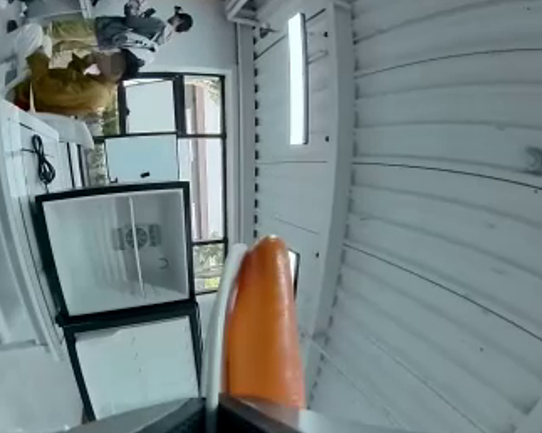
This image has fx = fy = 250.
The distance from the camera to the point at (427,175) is 177 cm.
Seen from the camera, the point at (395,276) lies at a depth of 200 cm.
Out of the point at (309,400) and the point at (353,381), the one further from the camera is the point at (309,400).
